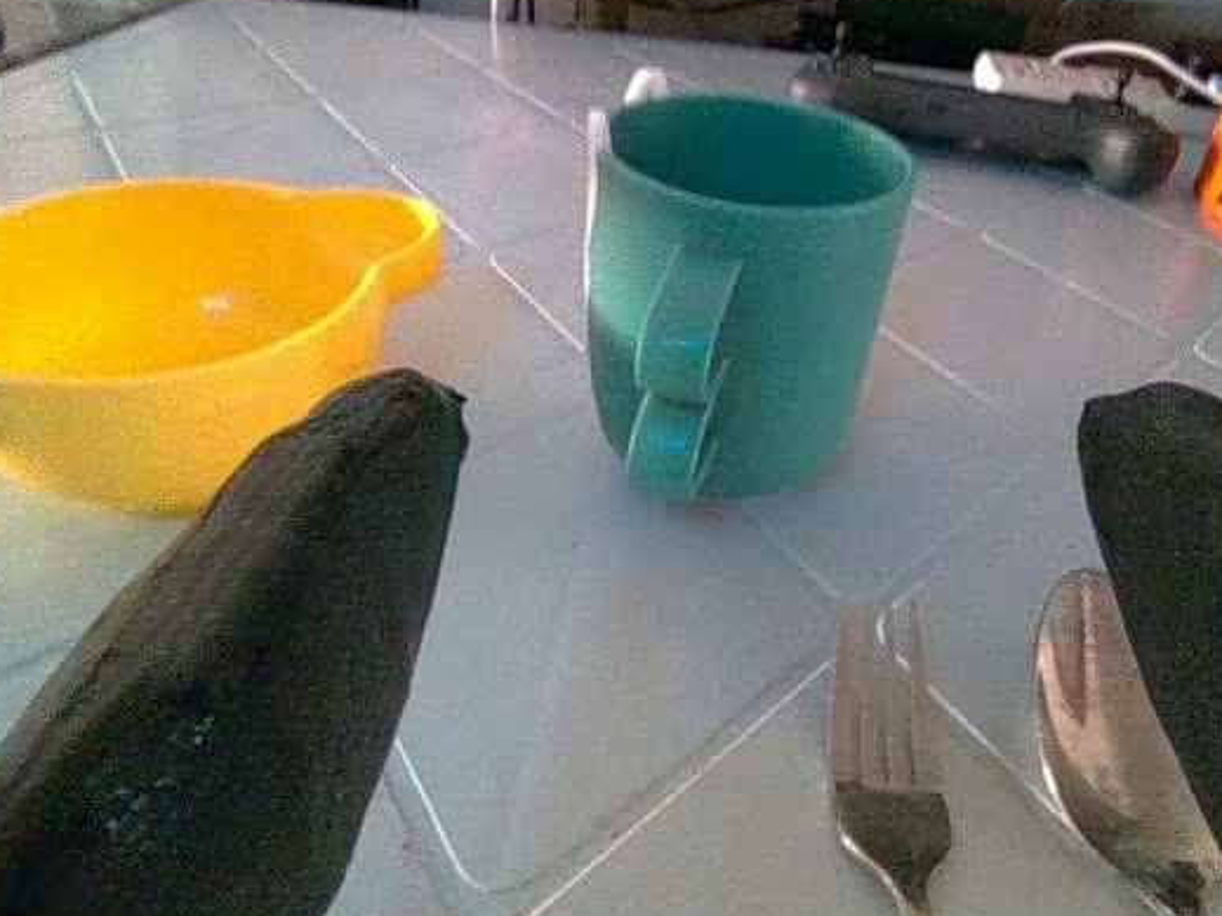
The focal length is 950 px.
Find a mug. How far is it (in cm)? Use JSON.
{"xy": [747, 288], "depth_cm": 19.8}
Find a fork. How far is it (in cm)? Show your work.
Location: (886, 759)
Opposite edges: (830, 781), (937, 765)
Size in pixels = √((937 - 830)² + (781 - 765)²) = 108 px
Physical size ≈ 2.2 cm
Distance from the camera = focal length × physical size / size in pixels = 950 × 2.2 / 108 = 19.4 cm
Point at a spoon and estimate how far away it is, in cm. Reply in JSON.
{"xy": [1110, 742], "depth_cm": 18.0}
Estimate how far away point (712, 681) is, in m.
0.198
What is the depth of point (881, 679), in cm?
20.1
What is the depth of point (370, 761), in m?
0.077
